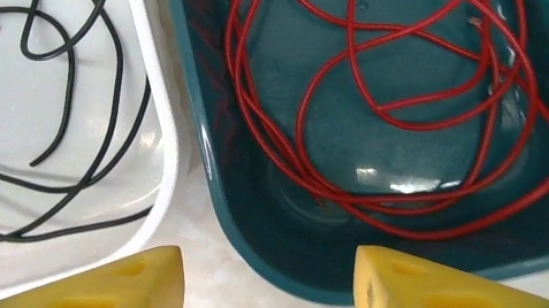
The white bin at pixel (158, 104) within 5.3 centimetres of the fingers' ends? No
